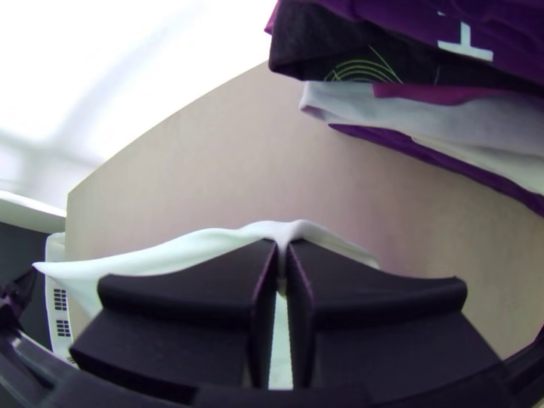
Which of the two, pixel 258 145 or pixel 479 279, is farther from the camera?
pixel 258 145

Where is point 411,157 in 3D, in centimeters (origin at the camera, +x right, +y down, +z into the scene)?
(12.8, -4.0, 21.2)

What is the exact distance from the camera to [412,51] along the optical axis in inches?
4.24

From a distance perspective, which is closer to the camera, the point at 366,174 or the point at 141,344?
the point at 141,344

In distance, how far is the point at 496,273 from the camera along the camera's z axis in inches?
6.13

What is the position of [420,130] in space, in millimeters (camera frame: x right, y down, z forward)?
(98, -46, 146)

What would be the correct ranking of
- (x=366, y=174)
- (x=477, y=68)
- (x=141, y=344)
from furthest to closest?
(x=366, y=174) → (x=477, y=68) → (x=141, y=344)

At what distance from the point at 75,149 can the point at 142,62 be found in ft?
1.235

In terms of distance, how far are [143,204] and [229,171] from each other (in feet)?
0.625

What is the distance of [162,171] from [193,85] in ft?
0.577

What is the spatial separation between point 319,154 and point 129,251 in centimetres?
36.0

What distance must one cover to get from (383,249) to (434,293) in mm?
190

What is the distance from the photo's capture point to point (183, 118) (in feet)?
1.264

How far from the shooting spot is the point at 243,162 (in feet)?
1.006

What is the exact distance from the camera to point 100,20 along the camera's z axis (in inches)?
9.98

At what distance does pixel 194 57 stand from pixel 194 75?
0.136 ft

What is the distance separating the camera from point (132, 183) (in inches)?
16.99

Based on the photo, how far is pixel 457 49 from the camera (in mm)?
74

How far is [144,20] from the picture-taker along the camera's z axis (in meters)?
0.282

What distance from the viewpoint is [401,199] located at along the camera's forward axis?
0.697ft

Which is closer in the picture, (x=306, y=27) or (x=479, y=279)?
(x=306, y=27)

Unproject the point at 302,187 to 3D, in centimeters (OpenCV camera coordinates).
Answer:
(3.1, -1.7, 26.3)

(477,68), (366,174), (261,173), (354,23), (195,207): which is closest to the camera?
(477,68)
